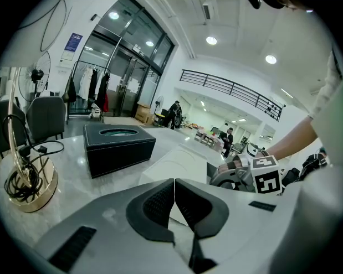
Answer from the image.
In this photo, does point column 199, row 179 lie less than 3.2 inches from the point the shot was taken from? Nope.
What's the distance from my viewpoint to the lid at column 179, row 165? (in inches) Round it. The distance from the camera to the lid at column 179, row 165 is 9 inches.
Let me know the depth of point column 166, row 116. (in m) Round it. The depth of point column 166, row 116 is 4.20 meters.
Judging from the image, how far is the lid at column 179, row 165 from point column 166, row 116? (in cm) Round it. The segment joining the lid at column 179, row 165 and point column 166, row 116 has a length of 415 centimeters.
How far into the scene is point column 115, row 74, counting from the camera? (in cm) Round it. Point column 115, row 74 appears at a camera distance of 209 centimeters.
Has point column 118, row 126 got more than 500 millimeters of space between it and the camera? Nope.
